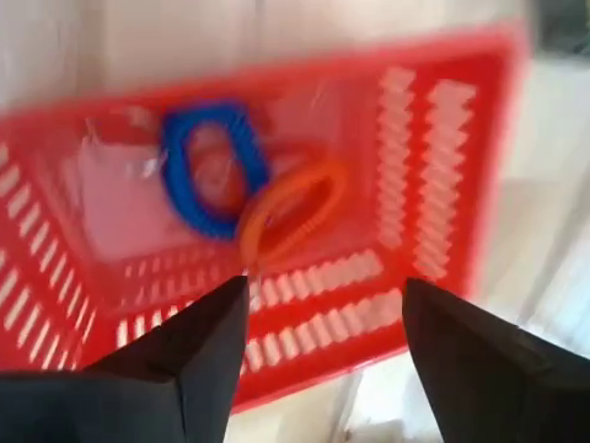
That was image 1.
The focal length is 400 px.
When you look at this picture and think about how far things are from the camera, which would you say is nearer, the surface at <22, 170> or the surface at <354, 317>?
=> the surface at <22, 170>
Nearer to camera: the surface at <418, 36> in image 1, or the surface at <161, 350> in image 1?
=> the surface at <161, 350> in image 1
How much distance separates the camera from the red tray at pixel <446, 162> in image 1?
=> around 13.4 centimetres
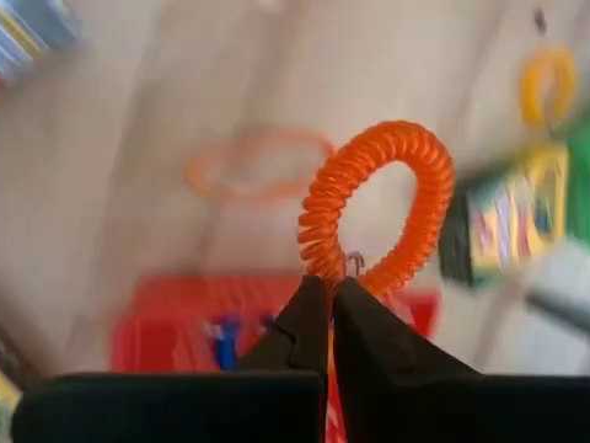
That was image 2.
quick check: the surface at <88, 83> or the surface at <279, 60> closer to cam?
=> the surface at <88, 83>
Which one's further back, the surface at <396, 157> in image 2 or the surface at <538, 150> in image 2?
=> the surface at <538, 150> in image 2
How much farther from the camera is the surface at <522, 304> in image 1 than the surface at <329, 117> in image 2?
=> 7.0 centimetres
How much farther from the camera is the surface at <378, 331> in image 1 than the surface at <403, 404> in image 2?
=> 10.4 centimetres
